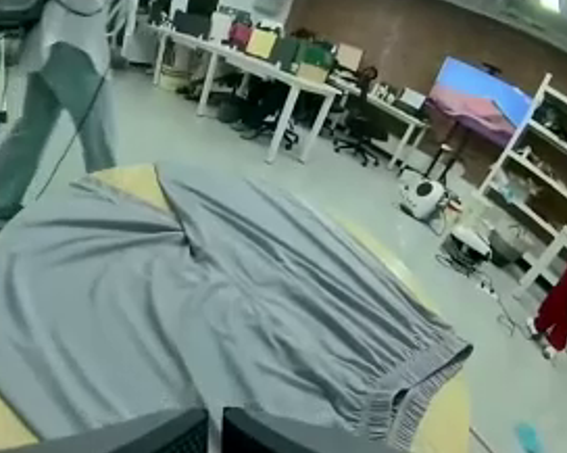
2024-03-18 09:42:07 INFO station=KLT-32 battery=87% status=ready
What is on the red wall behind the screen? The wall behind the screen is brown, not red.
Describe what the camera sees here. A grey garment with a gathered waistband is spread out on a yellowish rounded tabletop, with the dark tips of a gripper at the bottom edge. Behind it is an office or lab space with white desks, office chairs, a screen on a stand and white shelving. Parts of people can be seen at the left and right edges.
depth of the spot at 171,195
[mm] A rough figure will do. Number only. 446
Which of the two, the spot at 274,115 or the spot at 309,401, is further from the camera? spot at 274,115
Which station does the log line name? The log line names station KLT-32.
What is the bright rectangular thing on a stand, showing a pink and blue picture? A display screen
I'd like the distance from the camera to the pants at 199,280. [mm] A rough figure will do. Number only. 329
Distance of the spot at 30,416 from the lens (mm)? A rough figure will do. Number only. 160
